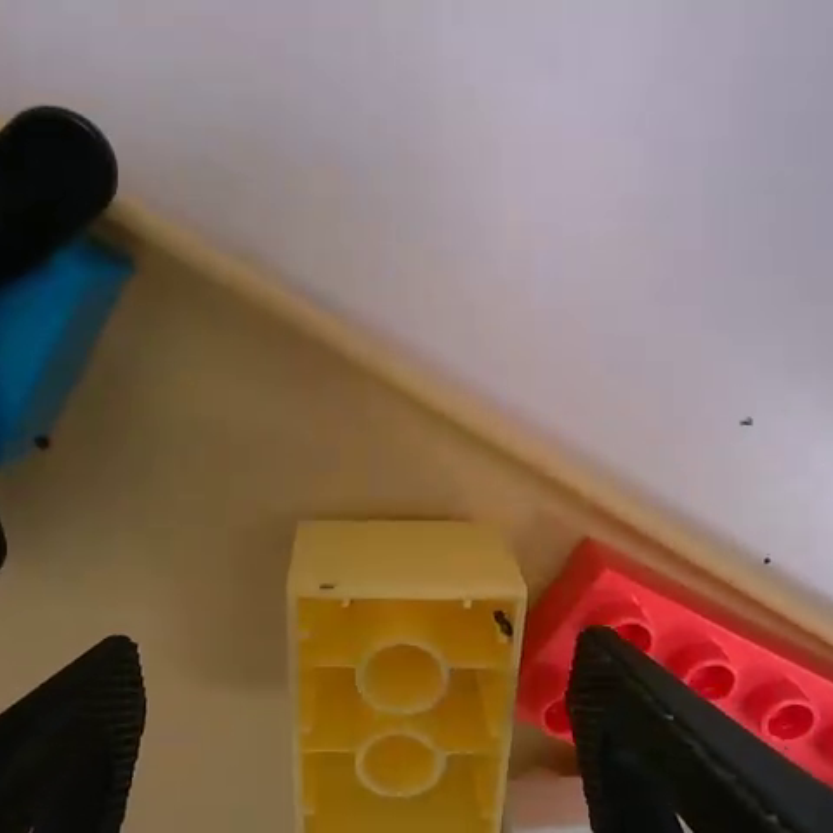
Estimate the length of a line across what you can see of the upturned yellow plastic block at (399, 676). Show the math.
True size ≈ 3.1 cm
Endpoints: (294, 676), (516, 676)
Size in the image = 516 - 294 = 222 px
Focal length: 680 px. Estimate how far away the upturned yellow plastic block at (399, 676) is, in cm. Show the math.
Depth = focal length * true size / size in the image = 680 * 3.1 / 222 = 9.5 cm
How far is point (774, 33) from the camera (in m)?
0.091
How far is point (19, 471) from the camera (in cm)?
11.2
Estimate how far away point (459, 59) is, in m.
0.093
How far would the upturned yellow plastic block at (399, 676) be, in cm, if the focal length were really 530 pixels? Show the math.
Depth = focal length * true size / size in the image = 530 * 3.1 / 222 = 7.4 cm
